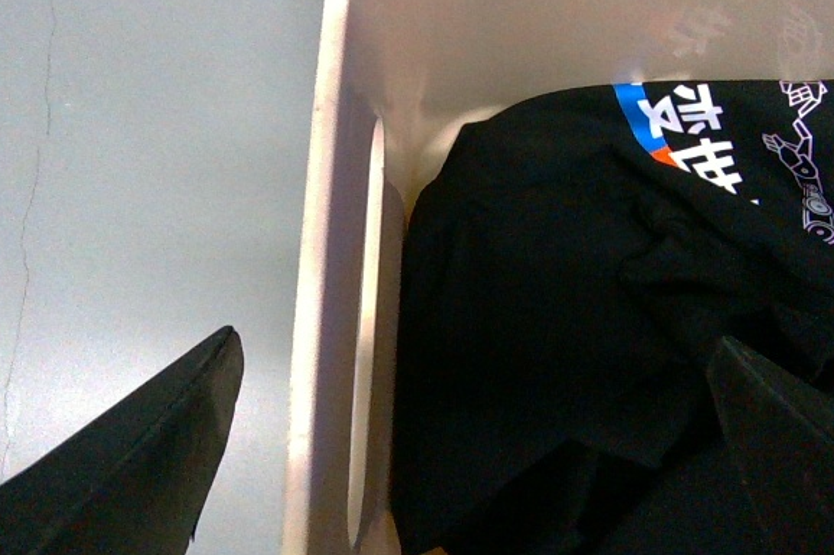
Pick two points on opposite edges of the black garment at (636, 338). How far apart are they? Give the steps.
Physical span ≈ 17.7 cm
Opposite edges: (636, 88), (636, 502)
Span in pixels = 502 − 88 = 414 px
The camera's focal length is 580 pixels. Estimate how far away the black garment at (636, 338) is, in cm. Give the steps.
Distance = focal length × physical span ÷ span in pixels = 580 × 17.7 ÷ 414 = 24.8 cm
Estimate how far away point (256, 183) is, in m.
0.30
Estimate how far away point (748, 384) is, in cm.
9.0
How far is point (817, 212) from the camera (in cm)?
26.8
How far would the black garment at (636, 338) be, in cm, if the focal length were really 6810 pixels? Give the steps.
Distance = focal length × physical span ÷ span in pixels = 6810 × 17.7 ÷ 414 = 291.2 cm
